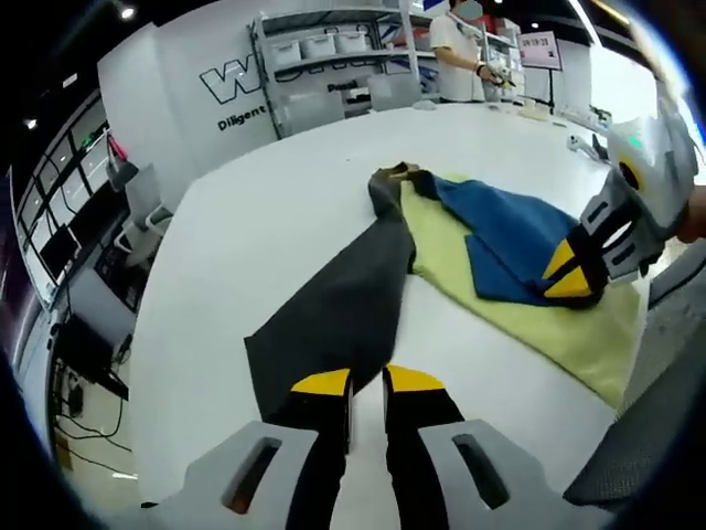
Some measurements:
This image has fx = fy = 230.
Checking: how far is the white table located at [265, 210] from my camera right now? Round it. 0.38 m.
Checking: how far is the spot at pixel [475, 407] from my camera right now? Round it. 0.12 m.
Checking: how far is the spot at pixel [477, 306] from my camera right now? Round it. 0.18 m.
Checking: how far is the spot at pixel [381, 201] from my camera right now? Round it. 0.28 m.
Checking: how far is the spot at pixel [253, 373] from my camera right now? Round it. 0.16 m.
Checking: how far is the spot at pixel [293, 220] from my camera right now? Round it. 0.34 m.
